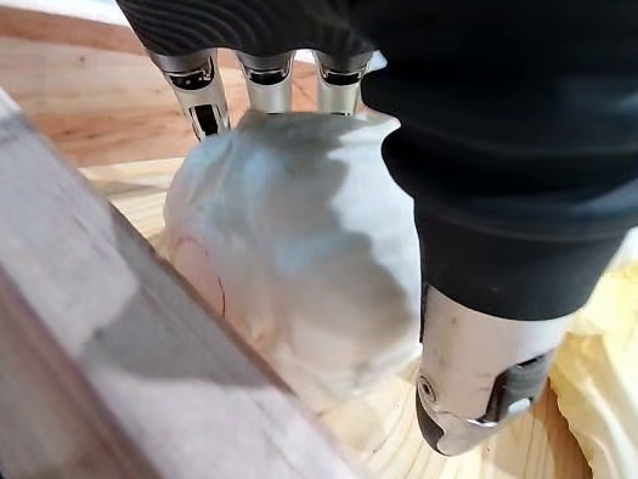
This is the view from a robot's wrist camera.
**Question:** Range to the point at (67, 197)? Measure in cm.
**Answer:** 8.0

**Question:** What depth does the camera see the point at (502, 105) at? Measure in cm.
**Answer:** 4.7

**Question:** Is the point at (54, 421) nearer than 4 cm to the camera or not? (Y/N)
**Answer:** N.

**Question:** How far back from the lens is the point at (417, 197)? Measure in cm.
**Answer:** 6.3

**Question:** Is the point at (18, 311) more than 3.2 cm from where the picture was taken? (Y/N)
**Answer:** Y.

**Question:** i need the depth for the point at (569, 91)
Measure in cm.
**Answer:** 4.5

